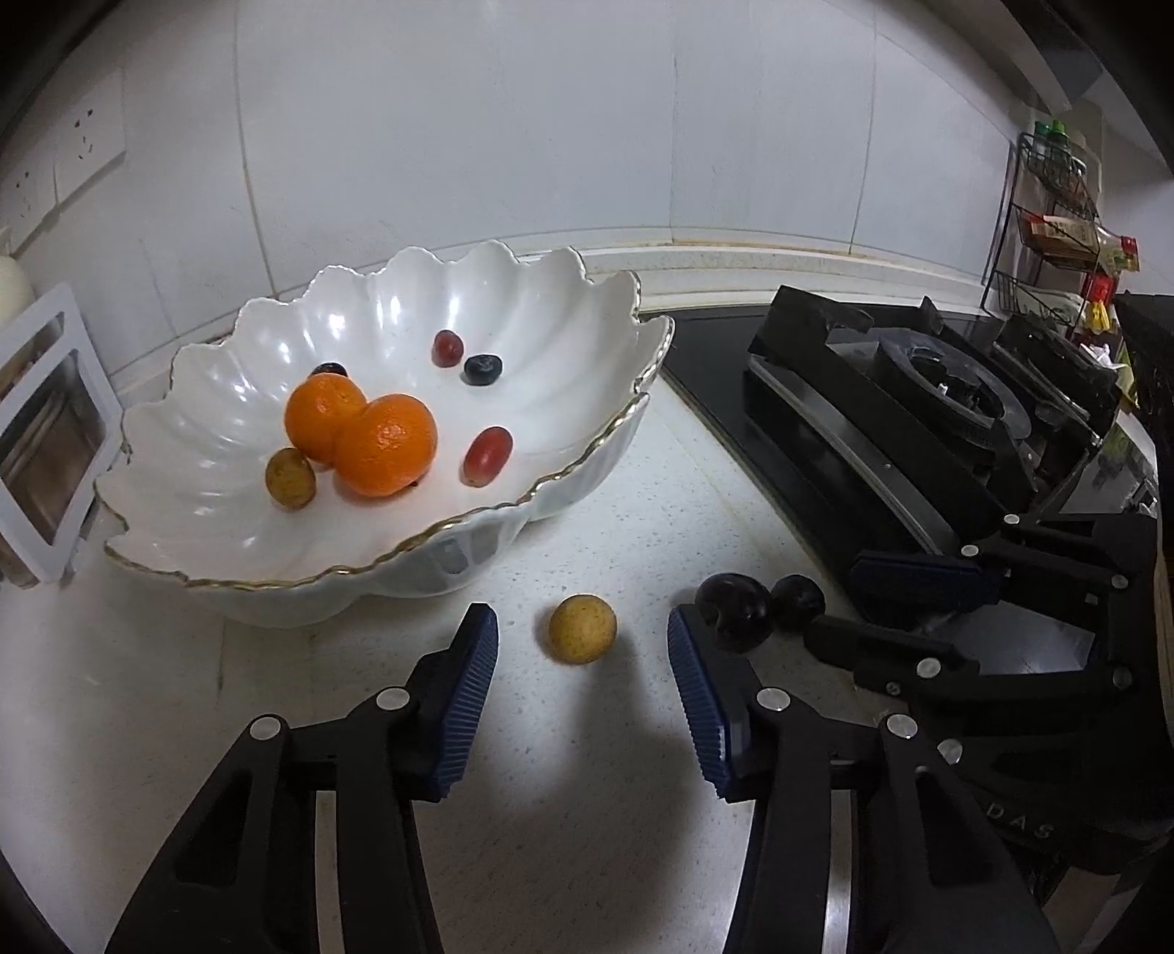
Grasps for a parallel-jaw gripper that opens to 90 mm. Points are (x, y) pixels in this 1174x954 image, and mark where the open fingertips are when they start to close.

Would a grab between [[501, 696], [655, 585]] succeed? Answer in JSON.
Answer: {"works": true}

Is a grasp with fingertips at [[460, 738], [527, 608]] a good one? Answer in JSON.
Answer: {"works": false, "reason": "misses"}

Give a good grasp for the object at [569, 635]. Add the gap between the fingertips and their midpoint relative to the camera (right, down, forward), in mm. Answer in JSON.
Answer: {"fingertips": [[519, 638], [647, 637]], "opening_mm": 44, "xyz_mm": [1, 48, 149]}

